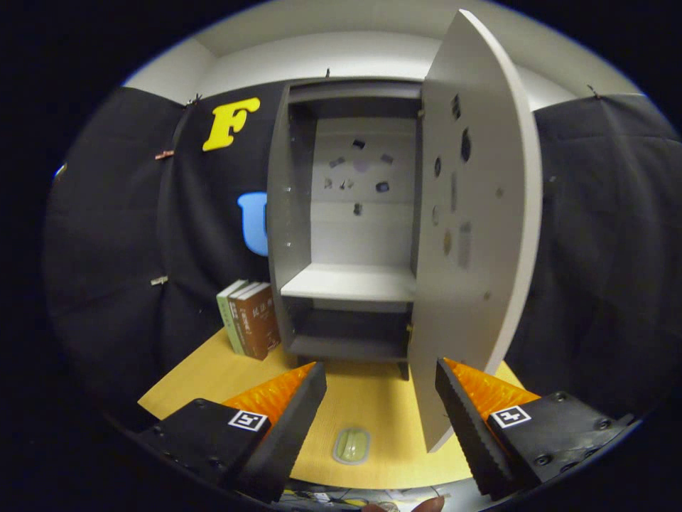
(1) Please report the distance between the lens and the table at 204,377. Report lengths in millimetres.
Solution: Estimated at 589 mm.
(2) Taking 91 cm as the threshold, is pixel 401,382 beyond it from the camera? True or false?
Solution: False.
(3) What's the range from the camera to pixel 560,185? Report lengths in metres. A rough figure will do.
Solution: Approximately 0.55 m.
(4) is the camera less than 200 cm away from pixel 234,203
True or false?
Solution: True.
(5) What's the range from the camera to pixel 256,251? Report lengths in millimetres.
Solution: I'd say 893 mm.
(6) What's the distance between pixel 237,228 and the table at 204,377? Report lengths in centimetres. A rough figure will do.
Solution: ~66 cm
